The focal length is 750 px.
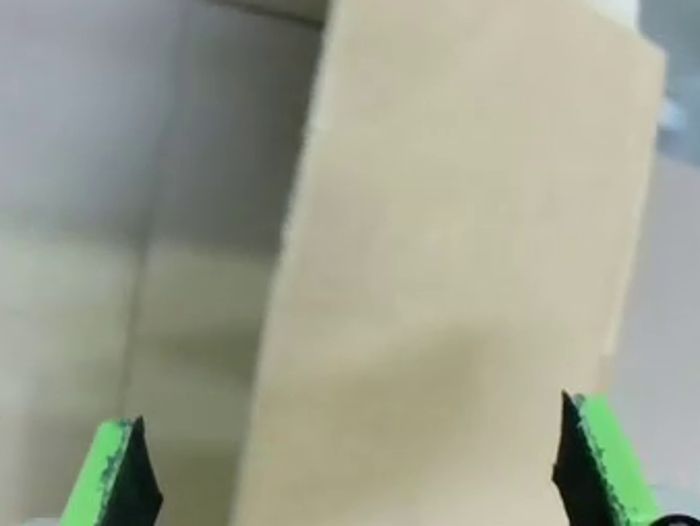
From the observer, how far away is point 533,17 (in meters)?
0.172

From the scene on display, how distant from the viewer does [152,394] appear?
0.875 ft

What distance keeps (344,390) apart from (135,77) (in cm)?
14.9

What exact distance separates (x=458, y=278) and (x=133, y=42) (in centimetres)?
15.1

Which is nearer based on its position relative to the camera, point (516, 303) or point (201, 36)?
point (516, 303)

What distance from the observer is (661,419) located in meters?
0.358

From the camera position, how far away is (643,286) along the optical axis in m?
0.342

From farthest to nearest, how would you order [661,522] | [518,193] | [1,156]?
[1,156]
[518,193]
[661,522]

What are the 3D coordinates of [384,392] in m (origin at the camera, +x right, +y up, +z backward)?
(0.008, -0.029, -0.168)

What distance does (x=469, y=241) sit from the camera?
6.78 inches

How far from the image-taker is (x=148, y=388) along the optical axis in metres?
0.266

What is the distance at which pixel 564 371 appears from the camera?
7.90 inches

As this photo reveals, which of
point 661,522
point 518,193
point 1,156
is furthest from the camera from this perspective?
point 1,156

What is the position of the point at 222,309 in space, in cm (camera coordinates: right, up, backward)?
(-4.6, -1.7, -27.2)

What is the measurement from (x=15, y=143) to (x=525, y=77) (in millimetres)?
172

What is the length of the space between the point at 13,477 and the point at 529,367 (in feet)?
0.622

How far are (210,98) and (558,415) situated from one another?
15.9 cm

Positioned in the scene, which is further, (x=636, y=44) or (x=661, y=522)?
(x=636, y=44)

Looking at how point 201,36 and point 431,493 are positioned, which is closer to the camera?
point 431,493

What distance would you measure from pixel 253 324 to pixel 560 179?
13.4 cm

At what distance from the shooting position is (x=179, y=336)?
10.53 inches

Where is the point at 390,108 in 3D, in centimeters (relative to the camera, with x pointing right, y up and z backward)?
(0.8, 3.2, -15.3)

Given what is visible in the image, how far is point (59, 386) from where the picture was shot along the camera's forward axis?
256 mm
